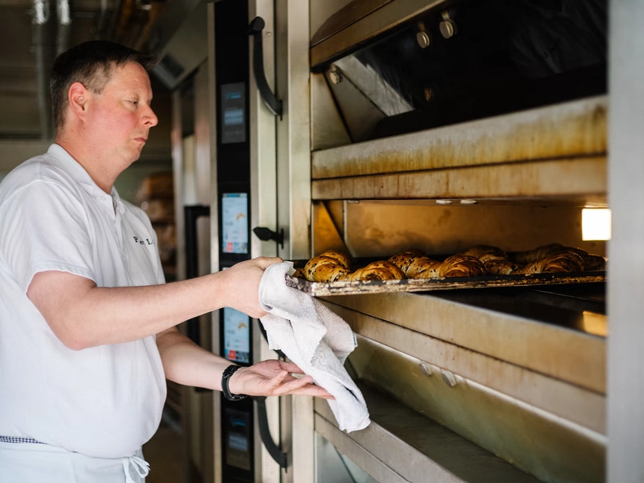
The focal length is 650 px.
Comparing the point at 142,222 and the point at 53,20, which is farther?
the point at 53,20

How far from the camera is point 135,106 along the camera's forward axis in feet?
5.59

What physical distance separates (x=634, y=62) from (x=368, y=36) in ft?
2.63

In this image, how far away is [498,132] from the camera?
3.55 ft

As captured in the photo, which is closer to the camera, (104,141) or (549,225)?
(104,141)

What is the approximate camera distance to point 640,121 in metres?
0.88

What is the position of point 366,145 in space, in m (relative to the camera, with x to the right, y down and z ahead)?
(0.11, -0.24, 1.59)

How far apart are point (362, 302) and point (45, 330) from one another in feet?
2.56

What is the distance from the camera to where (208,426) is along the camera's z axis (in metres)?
3.49

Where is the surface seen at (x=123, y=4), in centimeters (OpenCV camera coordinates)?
(-129, -154, 421)

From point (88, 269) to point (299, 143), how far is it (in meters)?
0.83

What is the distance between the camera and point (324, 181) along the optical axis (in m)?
1.90

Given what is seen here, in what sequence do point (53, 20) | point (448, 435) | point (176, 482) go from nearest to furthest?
point (448, 435) < point (176, 482) < point (53, 20)

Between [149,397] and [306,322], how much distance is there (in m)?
0.59

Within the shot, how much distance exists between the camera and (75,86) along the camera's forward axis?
1.64 m

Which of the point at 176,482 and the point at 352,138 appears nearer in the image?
the point at 352,138

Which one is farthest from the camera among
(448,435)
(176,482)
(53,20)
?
(53,20)

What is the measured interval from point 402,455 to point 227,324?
1.09m

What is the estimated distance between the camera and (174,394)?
5.33m

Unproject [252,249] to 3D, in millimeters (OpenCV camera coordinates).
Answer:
(-242, 28, 2242)

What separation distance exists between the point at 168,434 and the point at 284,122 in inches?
145

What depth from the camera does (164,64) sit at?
3.62 meters

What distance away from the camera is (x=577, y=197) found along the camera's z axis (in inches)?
41.7
